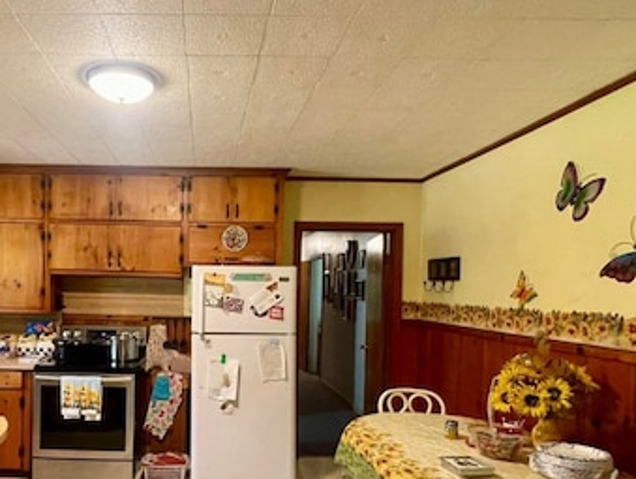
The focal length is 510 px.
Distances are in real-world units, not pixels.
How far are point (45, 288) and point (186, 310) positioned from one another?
1180 mm

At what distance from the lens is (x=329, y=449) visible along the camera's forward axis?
4541 mm

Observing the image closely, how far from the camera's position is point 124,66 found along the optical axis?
219 centimetres

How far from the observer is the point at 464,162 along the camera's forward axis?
406 centimetres

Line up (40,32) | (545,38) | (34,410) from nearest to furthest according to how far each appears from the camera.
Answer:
(40,32), (545,38), (34,410)

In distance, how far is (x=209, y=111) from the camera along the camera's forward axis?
9.31ft

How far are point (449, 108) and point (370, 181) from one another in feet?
5.52

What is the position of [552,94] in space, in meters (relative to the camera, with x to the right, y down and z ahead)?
(1.08, -0.67, 2.85)

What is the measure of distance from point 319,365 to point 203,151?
5.38m

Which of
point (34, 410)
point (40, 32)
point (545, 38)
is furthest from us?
point (34, 410)

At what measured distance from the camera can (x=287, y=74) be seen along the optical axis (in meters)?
2.41

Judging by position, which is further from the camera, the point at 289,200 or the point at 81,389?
the point at 289,200

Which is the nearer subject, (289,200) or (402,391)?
(402,391)

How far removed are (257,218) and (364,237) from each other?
74.8 inches

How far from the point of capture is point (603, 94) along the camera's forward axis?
279 cm

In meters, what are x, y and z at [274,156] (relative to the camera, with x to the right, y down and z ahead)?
(-0.35, -0.59, 3.84)

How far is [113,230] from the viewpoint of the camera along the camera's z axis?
3.92m

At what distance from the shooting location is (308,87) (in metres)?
2.57

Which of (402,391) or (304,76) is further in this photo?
(402,391)

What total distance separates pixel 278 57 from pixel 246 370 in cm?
215

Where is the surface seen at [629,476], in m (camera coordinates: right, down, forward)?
(1.25, 0.99, 2.32)

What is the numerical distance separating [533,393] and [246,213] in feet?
8.07

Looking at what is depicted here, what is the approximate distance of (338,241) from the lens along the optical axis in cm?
744
